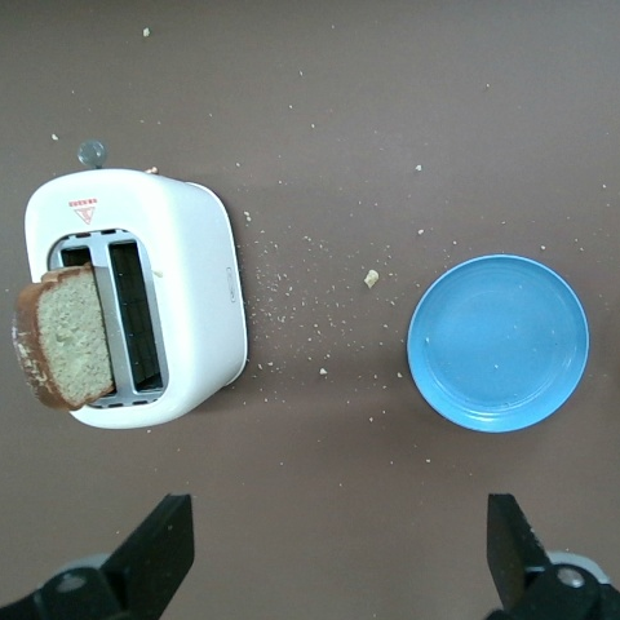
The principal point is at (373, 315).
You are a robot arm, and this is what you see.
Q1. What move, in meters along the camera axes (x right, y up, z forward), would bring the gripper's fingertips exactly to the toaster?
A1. (-0.170, 0.130, 0.242)

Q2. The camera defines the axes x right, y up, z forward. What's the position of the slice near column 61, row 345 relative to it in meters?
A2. (-0.233, -0.022, 0.371)

